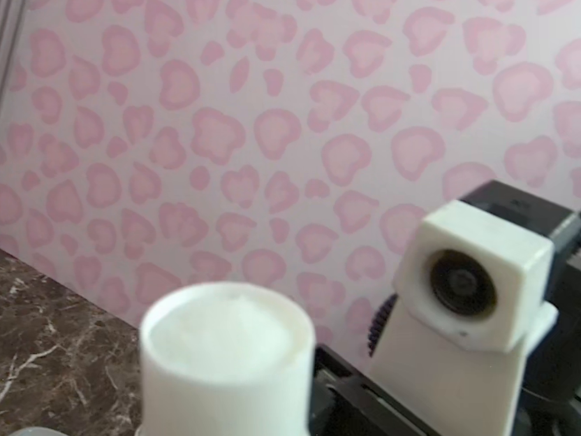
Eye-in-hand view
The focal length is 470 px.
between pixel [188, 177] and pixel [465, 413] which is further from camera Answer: pixel [188, 177]
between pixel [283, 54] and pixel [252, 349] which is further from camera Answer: pixel [283, 54]
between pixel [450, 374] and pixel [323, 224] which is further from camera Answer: pixel [323, 224]
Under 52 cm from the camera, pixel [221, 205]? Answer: no
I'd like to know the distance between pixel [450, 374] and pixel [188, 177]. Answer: 62.2 cm
